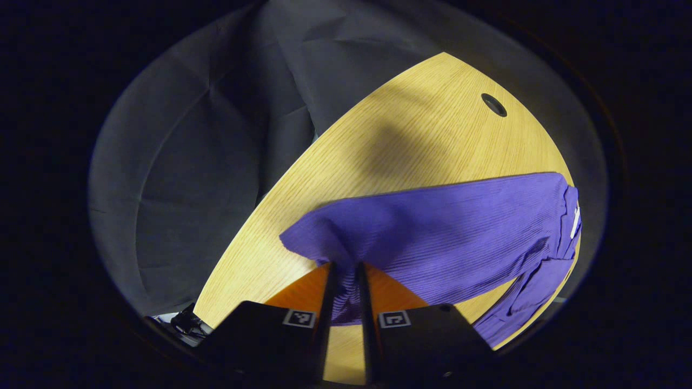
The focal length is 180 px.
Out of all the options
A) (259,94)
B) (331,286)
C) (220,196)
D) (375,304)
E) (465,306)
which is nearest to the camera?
(375,304)

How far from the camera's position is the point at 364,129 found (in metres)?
0.143

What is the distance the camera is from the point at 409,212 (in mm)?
134

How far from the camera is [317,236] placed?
0.426 feet

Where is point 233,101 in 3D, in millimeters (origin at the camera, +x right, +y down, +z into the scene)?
(-296, -295, 313)

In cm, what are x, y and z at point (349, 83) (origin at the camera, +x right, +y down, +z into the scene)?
(1.1, -37.9, 39.2)

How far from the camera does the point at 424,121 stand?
14.5cm

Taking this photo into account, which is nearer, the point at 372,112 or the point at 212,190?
the point at 372,112

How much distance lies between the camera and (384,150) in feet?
0.465

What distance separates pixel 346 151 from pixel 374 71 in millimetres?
409

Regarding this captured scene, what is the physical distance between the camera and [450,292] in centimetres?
12.5

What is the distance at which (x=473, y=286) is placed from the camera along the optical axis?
0.410 ft

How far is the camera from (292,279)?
0.134 meters

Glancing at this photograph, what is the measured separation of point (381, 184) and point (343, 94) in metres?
0.455

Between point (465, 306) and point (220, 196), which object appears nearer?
point (465, 306)

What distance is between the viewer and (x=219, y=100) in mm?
264

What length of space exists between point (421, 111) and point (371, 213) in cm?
13.1

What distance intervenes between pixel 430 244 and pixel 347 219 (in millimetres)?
76

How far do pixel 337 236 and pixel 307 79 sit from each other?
1.648 feet

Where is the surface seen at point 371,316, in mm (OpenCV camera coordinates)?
(12, 64, 64)

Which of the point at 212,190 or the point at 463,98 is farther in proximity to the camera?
the point at 212,190

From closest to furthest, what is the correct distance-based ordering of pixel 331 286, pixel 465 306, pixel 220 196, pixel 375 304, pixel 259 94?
pixel 375 304 < pixel 331 286 < pixel 465 306 < pixel 259 94 < pixel 220 196

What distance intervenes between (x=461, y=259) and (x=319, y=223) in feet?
0.455
